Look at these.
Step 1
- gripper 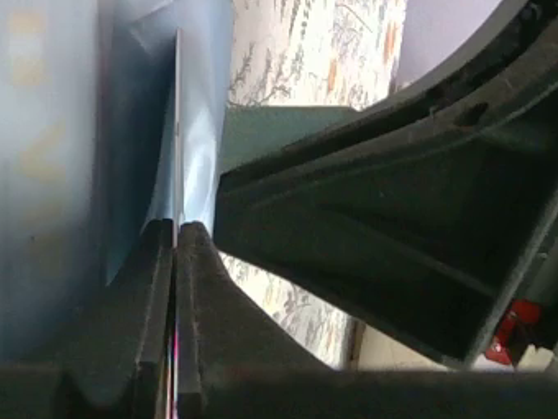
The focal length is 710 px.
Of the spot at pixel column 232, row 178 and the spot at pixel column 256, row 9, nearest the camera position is the spot at pixel column 232, row 178.
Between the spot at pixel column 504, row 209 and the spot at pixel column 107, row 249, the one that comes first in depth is the spot at pixel column 107, row 249.
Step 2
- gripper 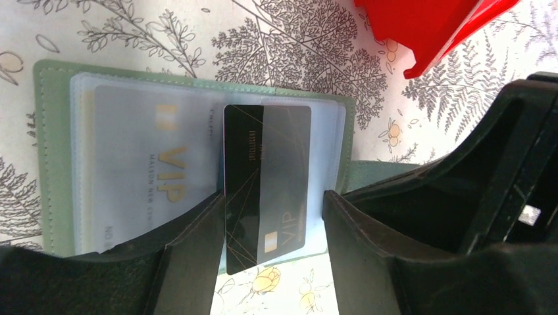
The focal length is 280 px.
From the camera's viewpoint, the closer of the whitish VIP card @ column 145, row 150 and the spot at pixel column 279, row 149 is the whitish VIP card @ column 145, row 150.
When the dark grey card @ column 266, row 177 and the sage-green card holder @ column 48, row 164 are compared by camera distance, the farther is the dark grey card.
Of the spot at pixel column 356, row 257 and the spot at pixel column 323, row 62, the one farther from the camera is the spot at pixel column 323, row 62.
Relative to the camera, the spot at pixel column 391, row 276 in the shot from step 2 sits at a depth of 62 mm.
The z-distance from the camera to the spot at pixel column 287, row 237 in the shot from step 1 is 197 mm.
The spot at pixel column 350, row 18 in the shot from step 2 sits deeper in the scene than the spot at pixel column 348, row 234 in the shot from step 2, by 75 mm.
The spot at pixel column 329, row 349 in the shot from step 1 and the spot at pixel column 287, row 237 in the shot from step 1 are 365 mm apart.
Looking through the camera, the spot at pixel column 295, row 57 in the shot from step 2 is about 160 mm away.
